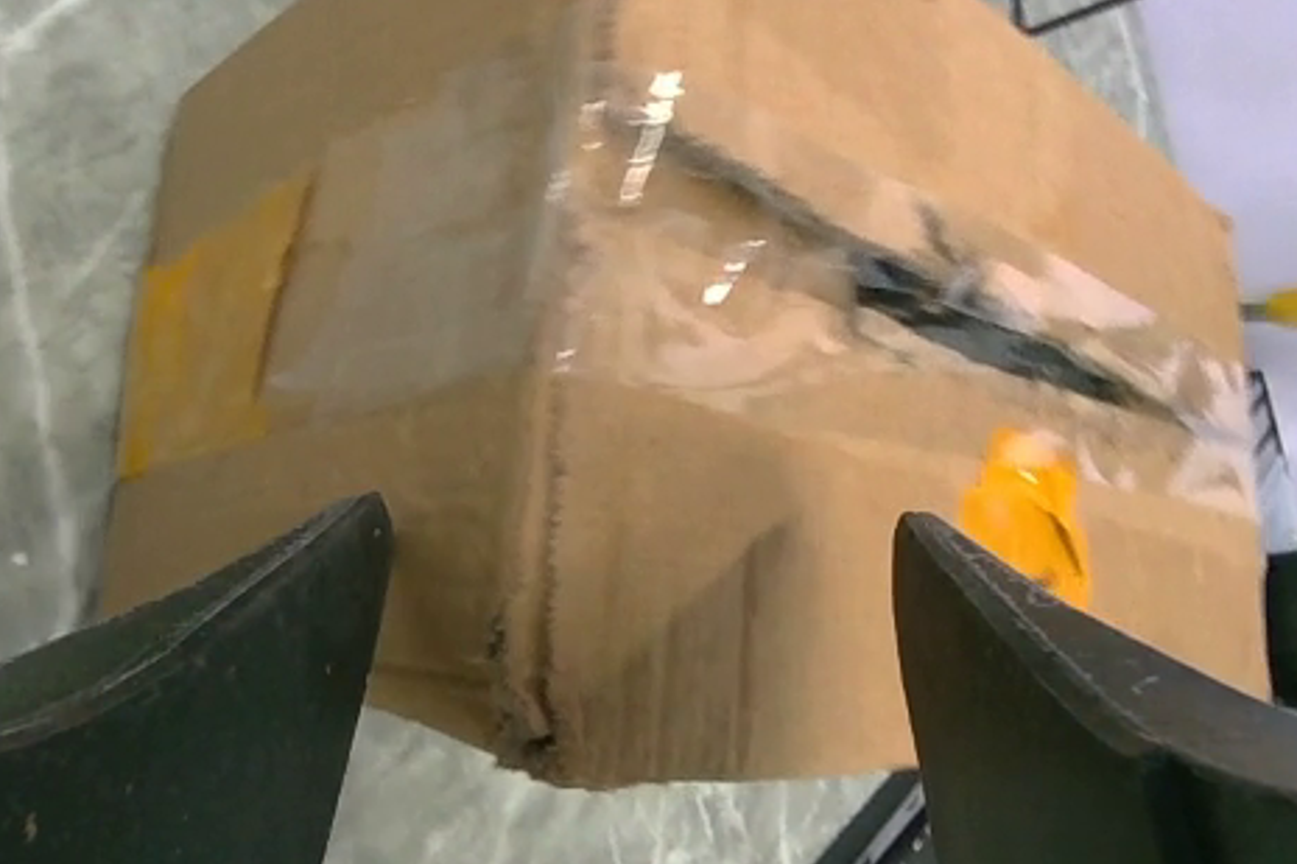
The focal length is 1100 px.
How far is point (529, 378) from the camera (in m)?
0.141
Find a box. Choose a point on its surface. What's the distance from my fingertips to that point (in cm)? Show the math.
Where the fingertips would meet: pixel (637, 531), depth ≈ 14.9 cm
Box: pixel (714, 227), depth ≈ 16.4 cm
Forward = object depth - fingertip depth = 16.4 - 14.9 = 1.5 cm
Right of the fingertips ≈ 1.1 cm
Down from the fingertips ≈ -4.4 cm
Distance = √(forward² + right² + down²) = √(1.5² + 1.1² + (-4.4)²) = 4.8 cm
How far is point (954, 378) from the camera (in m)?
0.203
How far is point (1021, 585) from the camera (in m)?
0.115
